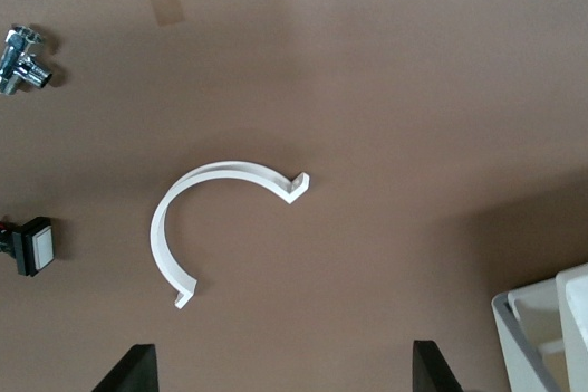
1. State whether the metal valve at (21,63) appears left or right of the gripper.
Left
2. sideways move needed to align with the black switch at (24,245)?
Left: 0.266 m
3. how far is the metal valve at (21,63) in front of gripper along the direction its pointing
0.204 m
